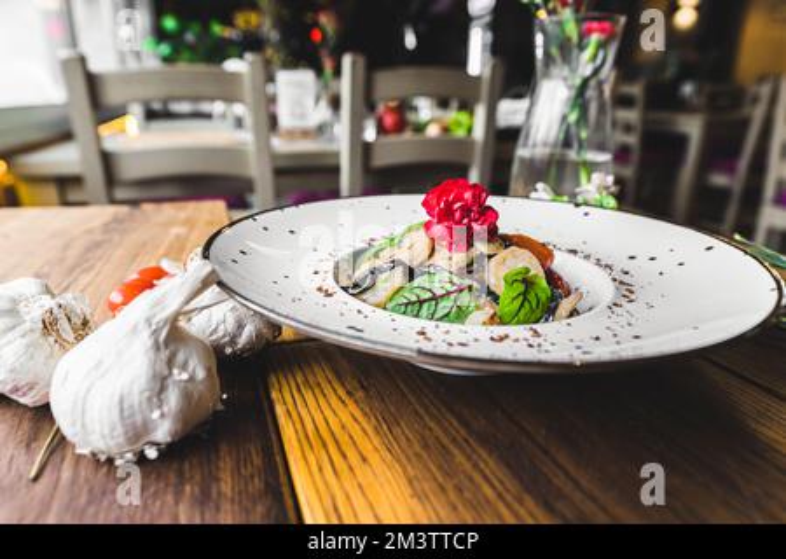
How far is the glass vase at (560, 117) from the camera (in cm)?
89.5
